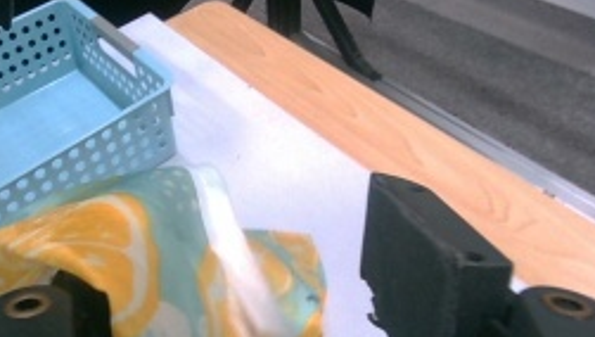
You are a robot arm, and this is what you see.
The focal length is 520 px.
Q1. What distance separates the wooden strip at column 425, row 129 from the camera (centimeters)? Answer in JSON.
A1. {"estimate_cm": 51.5}

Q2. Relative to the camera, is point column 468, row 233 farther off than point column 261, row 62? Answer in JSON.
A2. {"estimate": false}

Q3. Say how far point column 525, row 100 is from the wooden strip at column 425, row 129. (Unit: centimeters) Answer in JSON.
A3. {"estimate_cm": 104.3}

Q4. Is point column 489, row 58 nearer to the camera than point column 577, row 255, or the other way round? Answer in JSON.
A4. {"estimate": "point column 577, row 255"}

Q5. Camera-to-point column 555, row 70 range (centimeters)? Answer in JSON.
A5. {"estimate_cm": 151.9}

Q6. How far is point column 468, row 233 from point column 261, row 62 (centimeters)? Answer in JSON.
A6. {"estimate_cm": 52.6}

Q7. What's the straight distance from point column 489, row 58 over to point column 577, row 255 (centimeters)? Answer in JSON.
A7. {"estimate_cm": 124.1}

